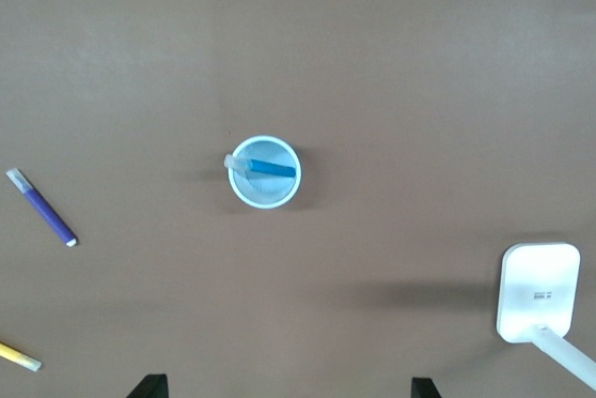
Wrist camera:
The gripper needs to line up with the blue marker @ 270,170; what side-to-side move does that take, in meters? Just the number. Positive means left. 0.053
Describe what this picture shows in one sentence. A brownish-grey surface seen from above holds a round white cup with a blue marker in it, a purple-blue marker and a partly visible yellow marker at the left, and a white rounded device with an arm at the right, with two dark gripper tips at the bottom edge.
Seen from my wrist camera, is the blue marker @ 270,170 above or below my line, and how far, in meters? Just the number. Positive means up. 0.103
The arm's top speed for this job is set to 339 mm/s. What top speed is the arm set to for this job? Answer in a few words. 339 mm/s
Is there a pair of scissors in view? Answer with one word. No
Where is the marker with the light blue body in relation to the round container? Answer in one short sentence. It is in the round container.
